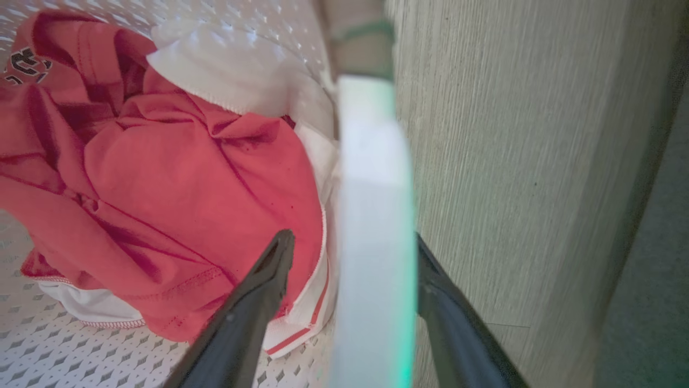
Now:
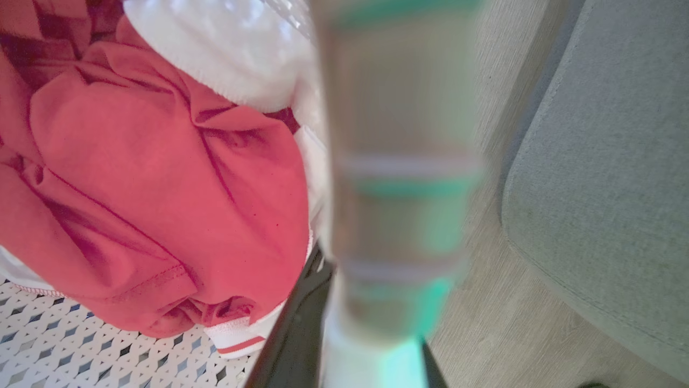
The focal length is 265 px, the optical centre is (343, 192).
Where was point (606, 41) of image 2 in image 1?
out of view
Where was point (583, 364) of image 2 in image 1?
out of view
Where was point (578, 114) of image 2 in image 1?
out of view
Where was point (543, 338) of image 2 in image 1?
out of view
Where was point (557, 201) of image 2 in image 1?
out of view
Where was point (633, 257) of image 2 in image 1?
out of view
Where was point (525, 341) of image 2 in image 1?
out of view
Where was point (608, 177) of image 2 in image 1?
out of view
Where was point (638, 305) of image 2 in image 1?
out of view
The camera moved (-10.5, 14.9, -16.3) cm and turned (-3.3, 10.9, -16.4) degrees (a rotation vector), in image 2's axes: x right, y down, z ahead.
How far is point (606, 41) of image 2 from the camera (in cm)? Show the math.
Match in image 1: out of view, so can't triangulate
Estimated depth ≈ 21.1 cm
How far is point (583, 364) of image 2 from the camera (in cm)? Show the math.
Match in image 1: out of view, so can't triangulate
Estimated depth ≈ 47.7 cm
